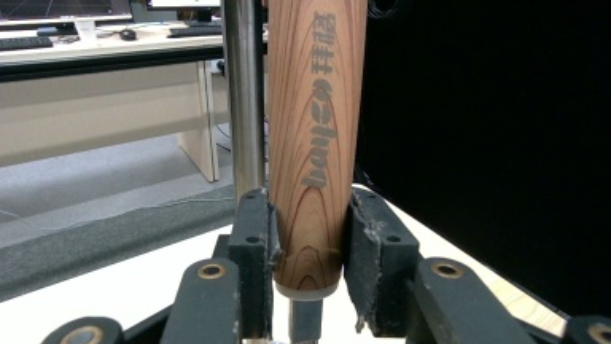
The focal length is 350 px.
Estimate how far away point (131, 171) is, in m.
1.92
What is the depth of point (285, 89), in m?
0.09
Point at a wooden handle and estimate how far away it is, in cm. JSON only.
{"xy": [315, 27], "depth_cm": 8.3}
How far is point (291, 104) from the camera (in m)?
0.09
